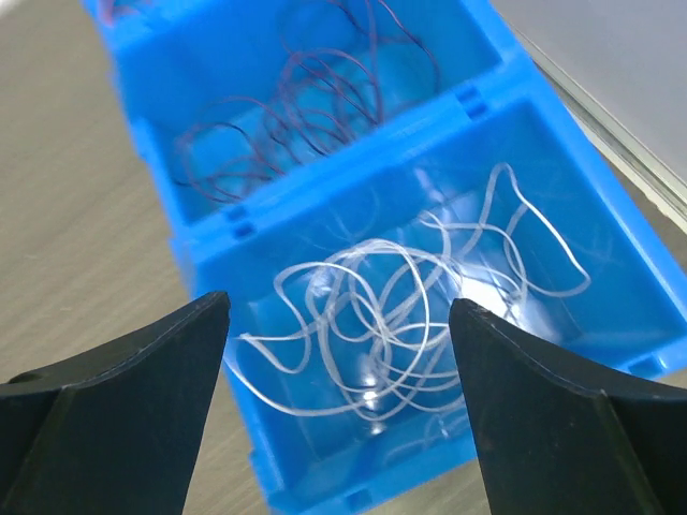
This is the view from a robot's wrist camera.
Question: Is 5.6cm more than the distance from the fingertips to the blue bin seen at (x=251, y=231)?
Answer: No.

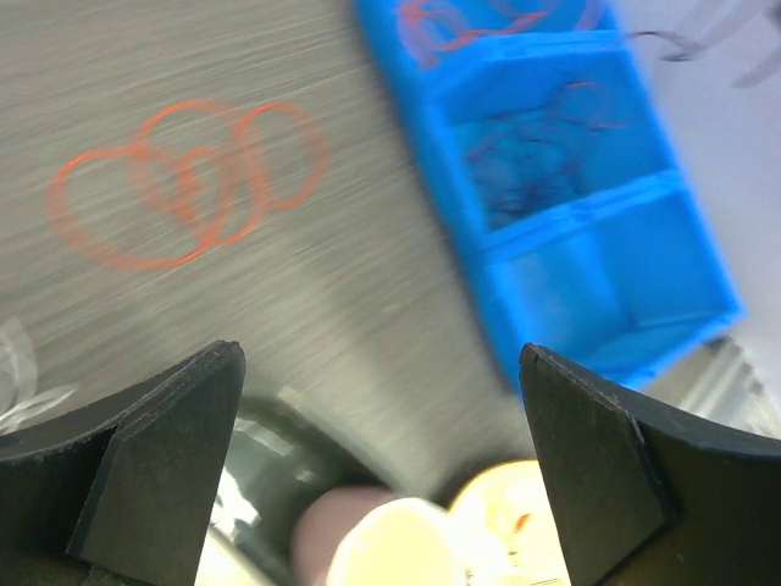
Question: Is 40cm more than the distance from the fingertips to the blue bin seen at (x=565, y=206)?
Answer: Yes.

